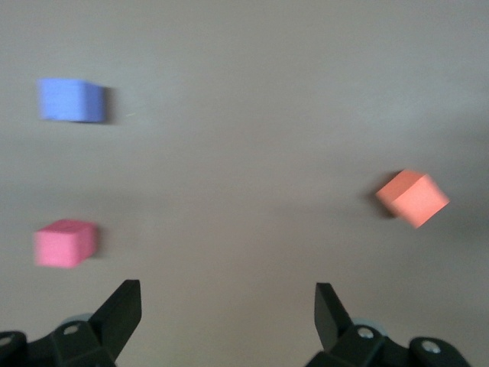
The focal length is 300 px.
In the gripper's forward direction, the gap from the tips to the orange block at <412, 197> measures 11.7 inches.
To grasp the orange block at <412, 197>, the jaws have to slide right.
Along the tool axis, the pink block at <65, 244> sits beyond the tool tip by 12.0 inches.
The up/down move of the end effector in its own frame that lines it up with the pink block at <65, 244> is 2.3 inches down.
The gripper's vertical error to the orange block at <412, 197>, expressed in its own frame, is 0.8 inches up.
